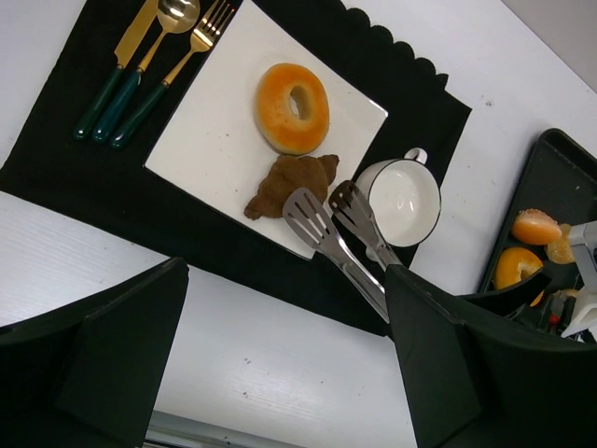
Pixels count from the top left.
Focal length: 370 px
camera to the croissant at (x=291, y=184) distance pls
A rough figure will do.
Depth: 39 centimetres.
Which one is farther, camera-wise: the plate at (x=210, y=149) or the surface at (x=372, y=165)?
Farther: the surface at (x=372, y=165)
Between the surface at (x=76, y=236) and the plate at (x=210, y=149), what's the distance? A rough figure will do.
Around 16 centimetres.
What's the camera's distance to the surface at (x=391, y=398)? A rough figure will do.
Maybe 52 centimetres.
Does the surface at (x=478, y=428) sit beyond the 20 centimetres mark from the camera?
No.
